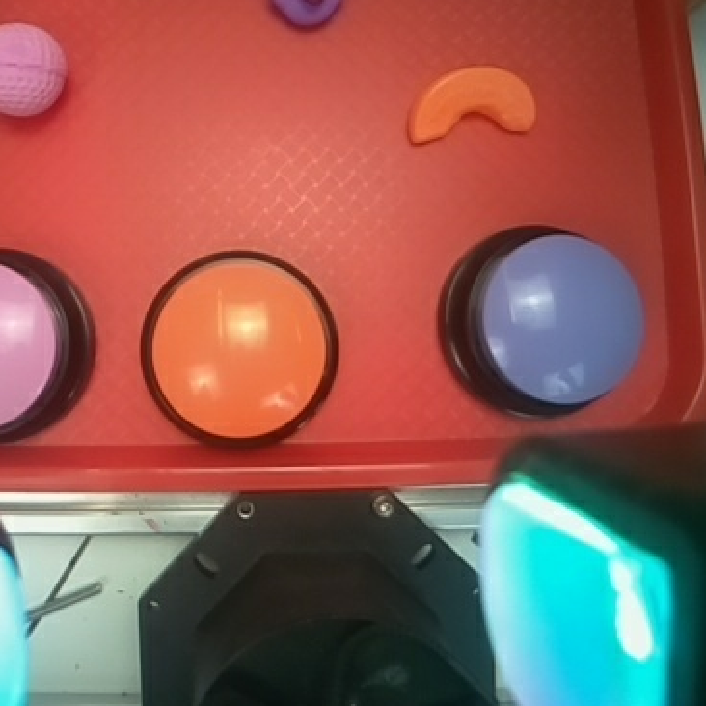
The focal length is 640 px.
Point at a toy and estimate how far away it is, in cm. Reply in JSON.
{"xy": [469, 103], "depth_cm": 30.0}
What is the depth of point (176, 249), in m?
0.303
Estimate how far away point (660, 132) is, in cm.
30.6
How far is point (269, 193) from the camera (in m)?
0.306
